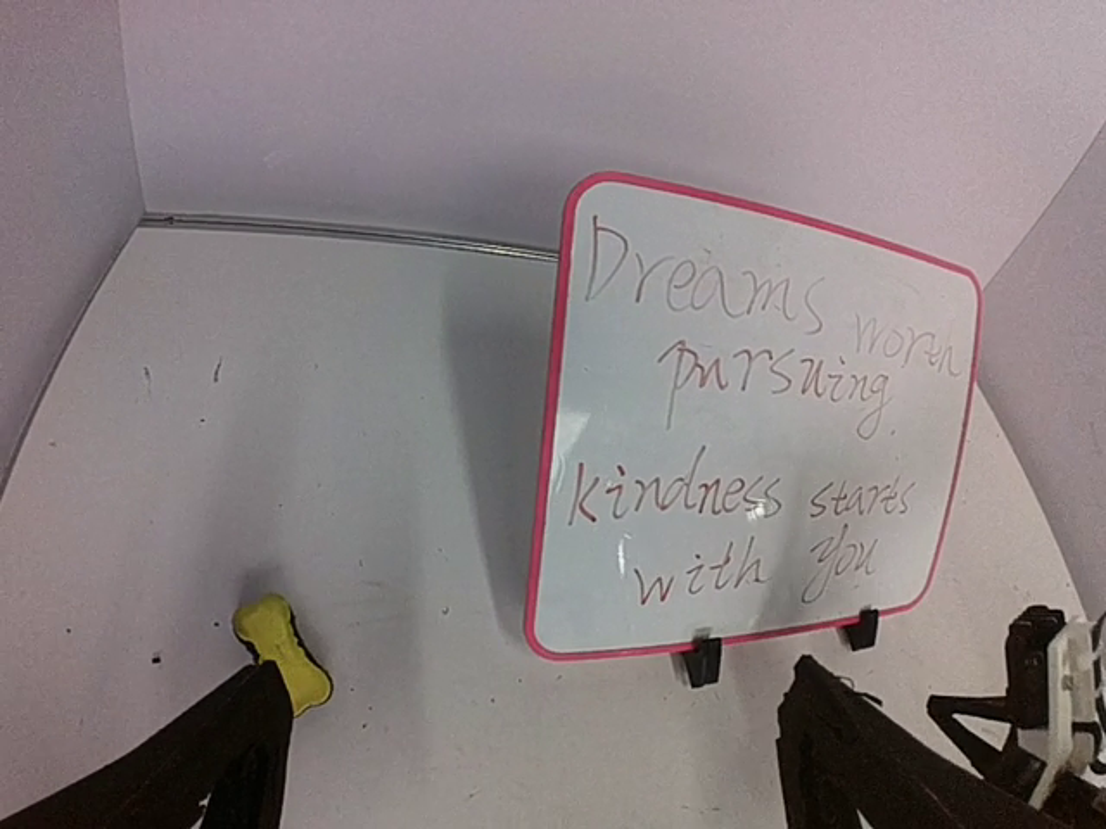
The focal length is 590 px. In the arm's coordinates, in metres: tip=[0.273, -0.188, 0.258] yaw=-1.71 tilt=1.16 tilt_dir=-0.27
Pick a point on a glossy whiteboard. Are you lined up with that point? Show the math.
Glossy whiteboard: at (762, 367)
Spot straight below the gripper: (410, 776)
Error right in the picture ≈ 0.165 m
Error up in the picture ≈ 0.210 m
Picture right, in the arm's axes = (cos(yaw), sin(yaw)) = (cos(-1.71), sin(-1.71)) = (-0.139, -0.990)
Picture up, in the arm's axes = (-sin(yaw), cos(yaw)) = (0.990, -0.139)
Move = error right × picture right + error up × picture up = 0.165 × (-0.139, -0.990) + 0.210 × (0.990, -0.139) = (0.185, -0.193) m
Target = tip + move = (0.273, -0.188) + (0.185, -0.193) = (0.458, -0.381) m
Distance to move = √(0.185² + (-0.193)²) = 0.267 m
Lined up (within 0.02 m)? 0.267 ≥ 0.02, so no
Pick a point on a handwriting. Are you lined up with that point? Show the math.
Handwriting: at (716, 577)
Spot straight below the gripper: (410, 776)
Error right in the picture ≈ 0.172 m
Error up in the picture ≈ 0.120 m
Picture right, in the arm's axes = (cos(yaw), sin(yaw)) = (cos(-1.71), sin(-1.71)) = (-0.139, -0.990)
Picture up, in the arm's axes = (-sin(yaw), cos(yaw)) = (0.990, -0.139)
Move = error right × picture right + error up × picture up = 0.172 × (-0.139, -0.990) + 0.120 × (0.990, -0.139) = (0.095, -0.187) m
Target = tip + move = (0.273, -0.188) + (0.095, -0.187) = (0.368, -0.375) m
Distance to move = √(0.095² + (-0.187)²) = 0.210 m
Lined up (within 0.02 m)? 0.210 ≥ 0.02, so no
